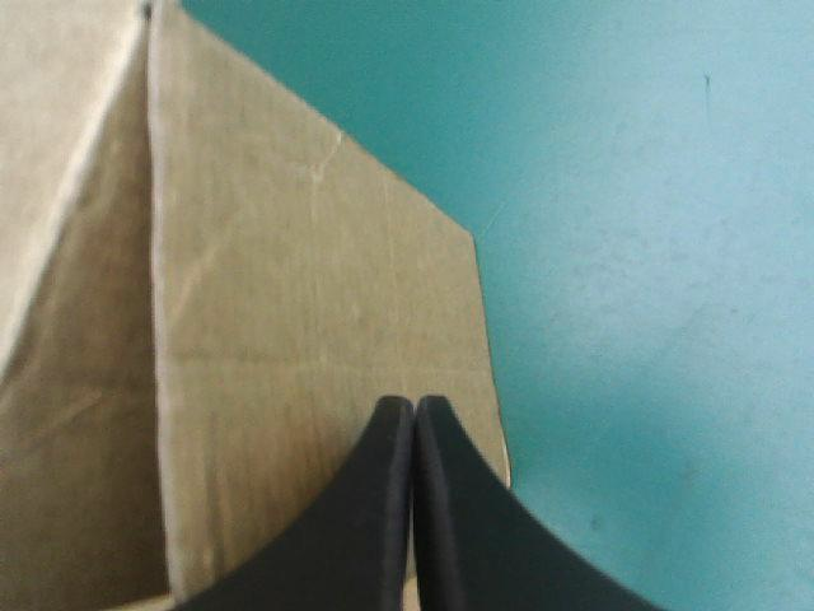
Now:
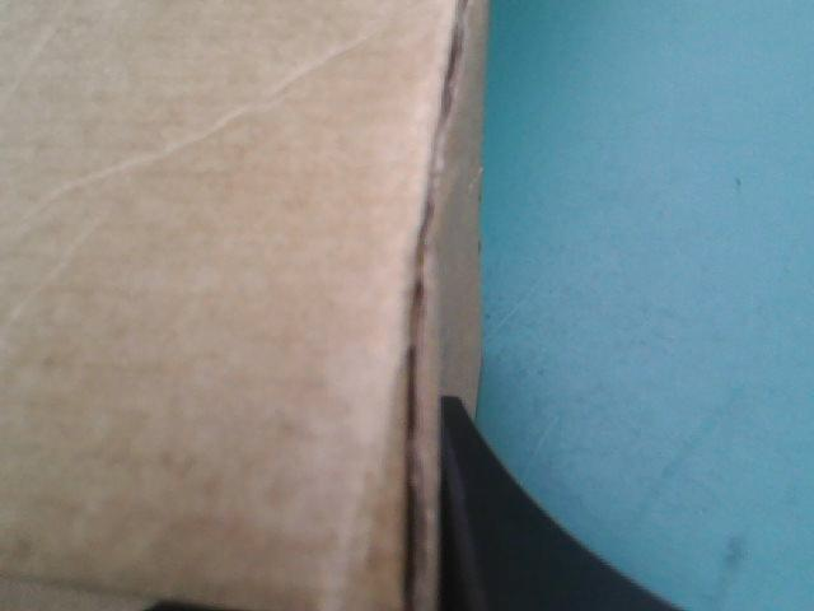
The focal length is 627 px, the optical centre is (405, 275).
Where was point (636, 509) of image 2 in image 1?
[591, 426]
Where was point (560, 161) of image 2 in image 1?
[518, 71]
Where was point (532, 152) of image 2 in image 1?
[489, 64]
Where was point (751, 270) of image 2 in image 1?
[718, 175]
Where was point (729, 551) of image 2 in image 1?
[681, 463]
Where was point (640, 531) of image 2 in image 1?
[594, 446]
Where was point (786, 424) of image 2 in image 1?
[746, 337]
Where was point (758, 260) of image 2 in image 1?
[727, 163]
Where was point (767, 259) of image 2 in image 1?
[737, 160]
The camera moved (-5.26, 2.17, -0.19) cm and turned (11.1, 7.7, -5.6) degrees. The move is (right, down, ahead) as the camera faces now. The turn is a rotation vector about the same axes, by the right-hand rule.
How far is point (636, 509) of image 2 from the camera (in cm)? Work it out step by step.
Match in image 1: (591, 426)
Lens distortion: small
With the camera's turn undone = (591, 426) rotated by (-11.1, -7.7, 5.6) degrees = (490, 570)
Parallax in x = 490 - 636 = -146 px
Pixels from centre = 490 - 405 = 85 px
Depth = (focal length · move right - pixels from centre · move ahead) / parallax = (627 · (-5.26) - 85 · (-0.19)) / (-146) = (-3298.02 - (-16.15)) / (-146) = -3281.87 / (-146) = 22.5 cm
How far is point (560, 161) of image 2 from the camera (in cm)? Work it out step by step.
Match in image 1: (518, 71)
Lens distortion: small
With the camera's turn undone = (518, 71) rotated by (-11.1, -7.7, 5.6) degrees = (442, 208)
Parallax in x = 442 - 560 = -118 px
Pixels from centre = 442 - 405 = 37 px
Depth = (focal length · move right - pixels from centre · move ahead) / parallax = (627 · (-5.26) - 37 · (-0.19)) / (-118) = (-3298.02 - (-7.03)) / (-118) = -3290.99 / (-118) = 27.9 cm
